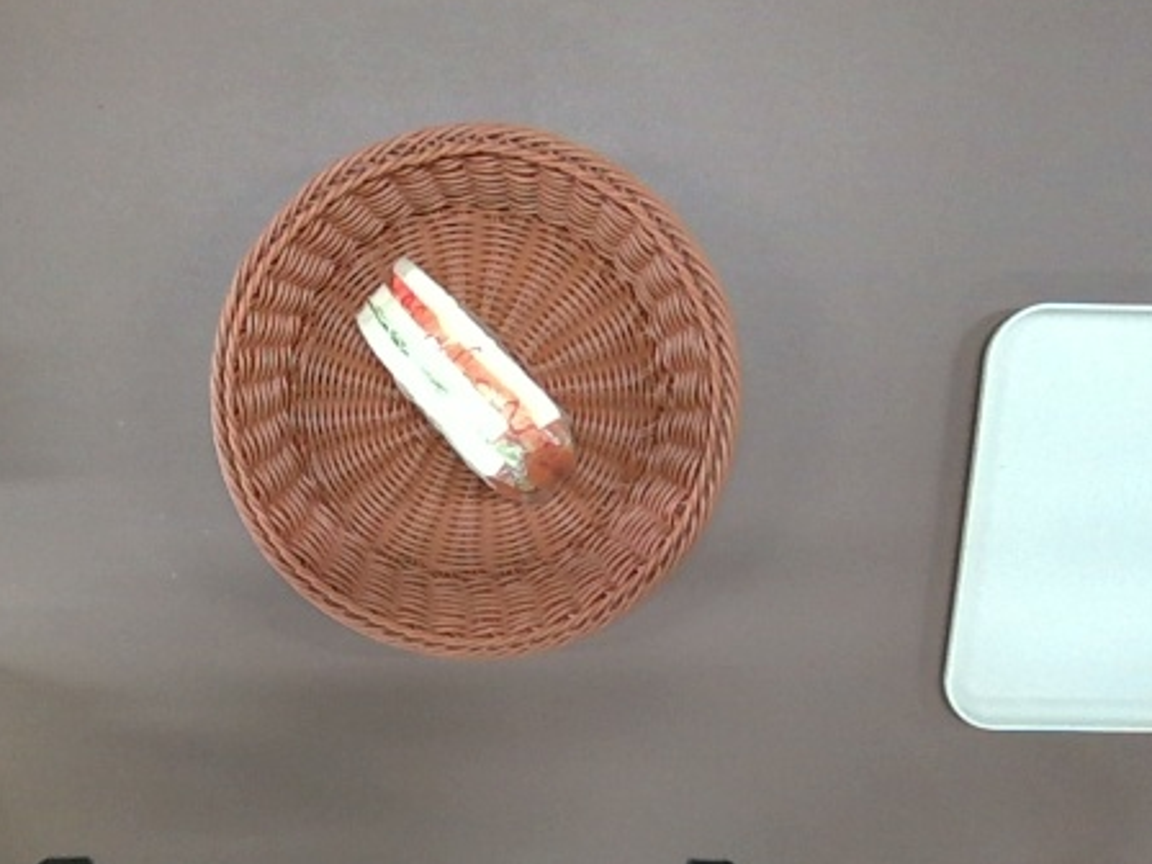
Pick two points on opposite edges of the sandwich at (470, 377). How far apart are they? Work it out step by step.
True size ≈ 5.0 cm
Opposite edges: (428, 417), (501, 348)
Size in pixels = sqrt((501 - 428)^2 + (417 - 348)^2) = 100 px
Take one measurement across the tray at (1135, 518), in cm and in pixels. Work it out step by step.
True size ≈ 26.8 cm
Opposite edges: (1114, 731), (1120, 307)
Size in pixels = sqrt((1120 - 1114)^2 + (731 - 307)^2) = 424 px
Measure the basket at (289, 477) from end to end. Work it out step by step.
True size ≈ 29.0 cm
Opposite edges: (475, 124), (475, 654)
Size in pixels = 654 - 124 = 530 px
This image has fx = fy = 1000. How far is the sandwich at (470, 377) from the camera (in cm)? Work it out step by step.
Distance = focal length * true size / size in pixels = 1000 * 5.0 / 100 = 50.0 cm
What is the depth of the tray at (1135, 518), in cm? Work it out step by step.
Distance = focal length * true size / size in pixels = 1000 * 26.8 / 424 = 63.2 cm
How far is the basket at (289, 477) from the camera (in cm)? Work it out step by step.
Distance = focal length * true size / size in pixels = 1000 * 29.0 / 530 = 54.7 cm
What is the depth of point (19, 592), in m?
0.637
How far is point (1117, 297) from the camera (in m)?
0.587
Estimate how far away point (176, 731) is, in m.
0.656
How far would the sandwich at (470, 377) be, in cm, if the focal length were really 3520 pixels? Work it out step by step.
Distance = focal length * true size / size in pixels = 3520 * 5.0 / 100 = 176.0 cm
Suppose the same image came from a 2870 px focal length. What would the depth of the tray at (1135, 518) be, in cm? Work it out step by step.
Distance = focal length * true size / size in pixels = 2870 * 26.8 / 424 = 181.4 cm
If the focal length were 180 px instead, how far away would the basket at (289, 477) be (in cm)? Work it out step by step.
Distance = focal length * true size / size in pixels = 180 * 29.0 / 530 = 9.8 cm
